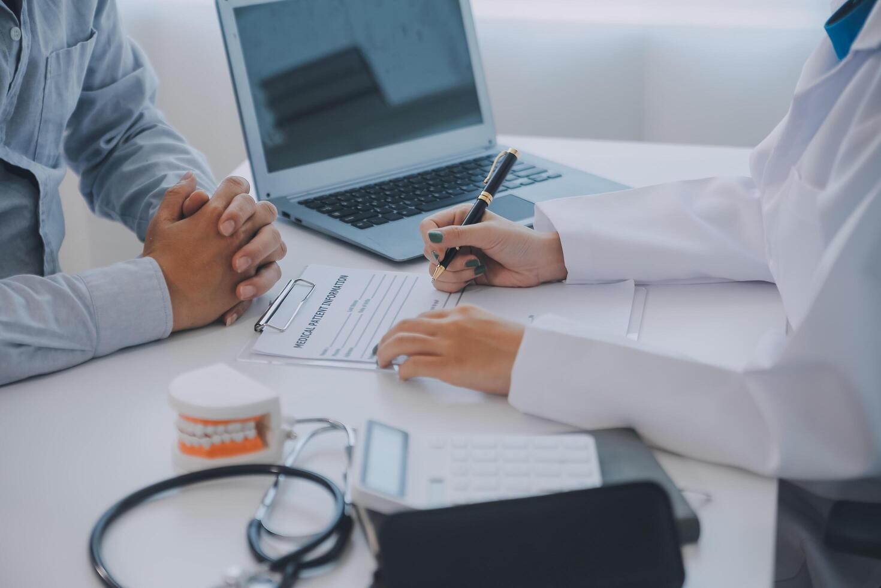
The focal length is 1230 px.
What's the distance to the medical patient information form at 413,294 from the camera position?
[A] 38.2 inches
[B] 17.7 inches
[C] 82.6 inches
A
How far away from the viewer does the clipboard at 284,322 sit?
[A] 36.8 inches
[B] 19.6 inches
A
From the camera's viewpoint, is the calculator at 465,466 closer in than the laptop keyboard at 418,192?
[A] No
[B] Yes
B
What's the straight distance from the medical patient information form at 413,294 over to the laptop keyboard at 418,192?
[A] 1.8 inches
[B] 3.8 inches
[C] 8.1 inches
C
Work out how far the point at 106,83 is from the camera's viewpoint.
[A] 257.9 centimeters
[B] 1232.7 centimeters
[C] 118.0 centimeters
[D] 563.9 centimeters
C
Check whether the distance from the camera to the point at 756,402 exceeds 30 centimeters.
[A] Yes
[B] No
A
